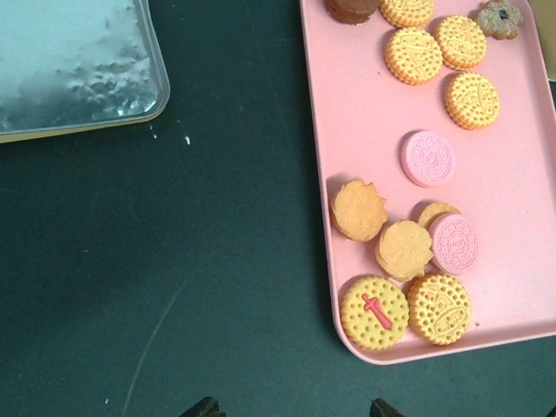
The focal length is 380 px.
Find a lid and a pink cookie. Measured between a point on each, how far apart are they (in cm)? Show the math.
Lid: at (39, 65), depth ~ 23.0 cm
Pink cookie: at (428, 160), depth ~ 28.5 cm
Offset in the image plane ~ 26.3 cm
Depth offset = 28.5 - 23.0 = 5.5 cm
Straight-line distance = sqrt(offset in the image plane**2 + depth offset**2) = sqrt(26.3**2 + 5.5**2) = 26.9 cm
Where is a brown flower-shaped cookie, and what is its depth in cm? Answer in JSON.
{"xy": [499, 17], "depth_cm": 32.8}
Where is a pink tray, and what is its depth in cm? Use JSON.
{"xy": [528, 284], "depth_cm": 29.5}
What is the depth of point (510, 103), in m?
0.323
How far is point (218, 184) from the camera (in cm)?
24.9
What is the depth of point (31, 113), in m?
0.224
